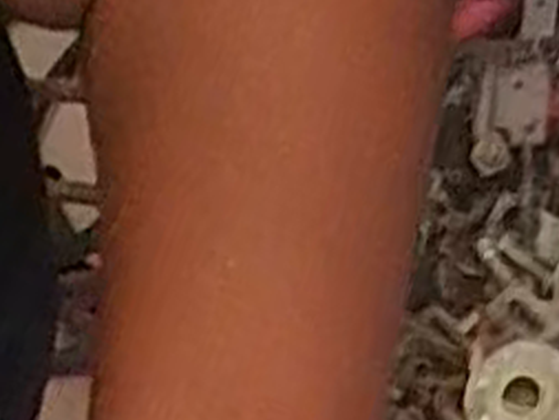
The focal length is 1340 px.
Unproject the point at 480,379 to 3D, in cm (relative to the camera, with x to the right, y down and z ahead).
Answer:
(8.3, 7.0, 54.4)

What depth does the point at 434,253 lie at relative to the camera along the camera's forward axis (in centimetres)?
59.5

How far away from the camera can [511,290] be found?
1.849 feet

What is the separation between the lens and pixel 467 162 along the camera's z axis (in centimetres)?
60.5

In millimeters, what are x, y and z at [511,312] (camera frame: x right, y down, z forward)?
(99, 44, 564)

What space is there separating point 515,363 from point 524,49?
155mm

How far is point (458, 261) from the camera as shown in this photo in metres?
0.585

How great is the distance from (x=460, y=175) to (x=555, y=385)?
122mm

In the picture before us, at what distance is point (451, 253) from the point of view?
1.928 feet

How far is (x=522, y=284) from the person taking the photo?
1.846ft

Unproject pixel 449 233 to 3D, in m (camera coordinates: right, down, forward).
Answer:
(0.076, 0.010, 0.590)

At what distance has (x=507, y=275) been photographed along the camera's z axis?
56.8cm

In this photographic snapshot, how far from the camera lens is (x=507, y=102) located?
623 millimetres

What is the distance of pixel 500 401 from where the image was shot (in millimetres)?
539
